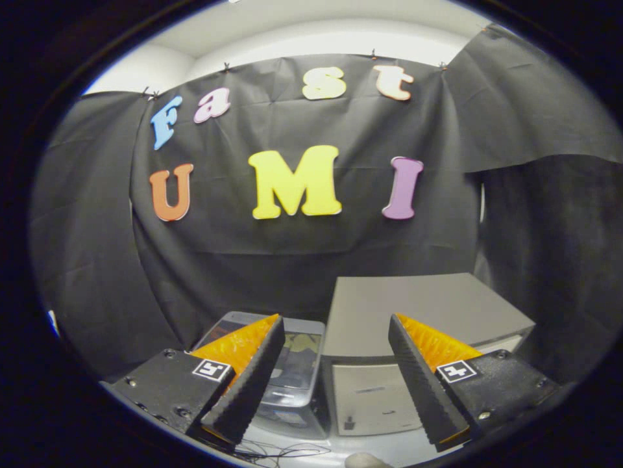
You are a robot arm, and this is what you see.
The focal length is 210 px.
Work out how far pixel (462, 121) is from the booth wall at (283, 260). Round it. About 97 centimeters apart.
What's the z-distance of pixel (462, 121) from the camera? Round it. About 55 centimeters from the camera.
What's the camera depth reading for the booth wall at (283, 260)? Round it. That's 76 centimeters.
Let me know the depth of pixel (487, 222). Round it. 60 centimeters or so.
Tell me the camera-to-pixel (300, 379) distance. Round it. Depth: 38 centimeters.
